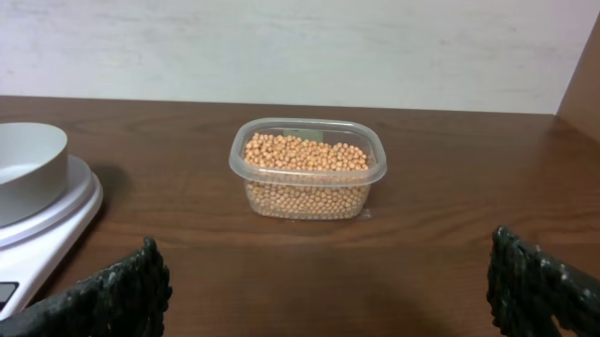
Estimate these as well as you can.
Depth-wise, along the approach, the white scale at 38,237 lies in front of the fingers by 15 cm.
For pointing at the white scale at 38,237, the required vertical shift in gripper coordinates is down.
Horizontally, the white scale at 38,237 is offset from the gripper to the left.
